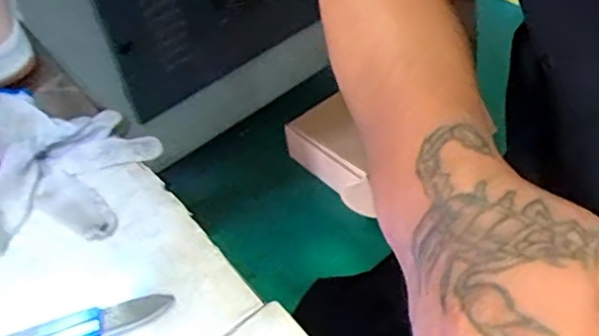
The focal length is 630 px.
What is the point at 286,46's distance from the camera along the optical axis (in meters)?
1.447

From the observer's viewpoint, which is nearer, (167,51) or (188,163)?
(167,51)

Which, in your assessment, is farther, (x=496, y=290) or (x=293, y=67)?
(x=293, y=67)

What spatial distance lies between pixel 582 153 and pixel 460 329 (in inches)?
4.82

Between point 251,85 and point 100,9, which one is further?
point 251,85

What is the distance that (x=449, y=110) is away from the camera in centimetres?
25.9

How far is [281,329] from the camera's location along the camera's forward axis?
13.77 inches

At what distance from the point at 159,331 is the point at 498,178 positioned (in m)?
0.217

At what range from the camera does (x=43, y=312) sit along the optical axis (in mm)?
399

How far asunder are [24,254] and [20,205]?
0.034 m

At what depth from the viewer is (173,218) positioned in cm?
41.6

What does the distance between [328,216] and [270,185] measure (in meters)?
0.159

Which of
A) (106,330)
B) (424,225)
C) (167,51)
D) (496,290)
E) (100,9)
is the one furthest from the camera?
(167,51)

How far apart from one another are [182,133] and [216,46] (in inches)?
8.05

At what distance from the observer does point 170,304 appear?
14.42 inches

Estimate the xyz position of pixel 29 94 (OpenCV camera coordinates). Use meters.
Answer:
(-0.218, -0.060, 0.514)

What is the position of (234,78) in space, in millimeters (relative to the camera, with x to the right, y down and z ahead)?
(-141, -195, 1375)

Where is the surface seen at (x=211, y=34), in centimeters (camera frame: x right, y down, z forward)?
(-17.7, -26.8, 126.6)

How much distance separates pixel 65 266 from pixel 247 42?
99.8 centimetres

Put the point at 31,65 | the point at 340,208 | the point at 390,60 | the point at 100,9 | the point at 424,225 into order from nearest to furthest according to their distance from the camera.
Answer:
the point at 424,225 → the point at 390,60 → the point at 31,65 → the point at 100,9 → the point at 340,208

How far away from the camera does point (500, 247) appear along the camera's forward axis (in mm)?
210

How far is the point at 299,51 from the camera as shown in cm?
148.4

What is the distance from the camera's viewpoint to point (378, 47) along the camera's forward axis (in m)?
0.298
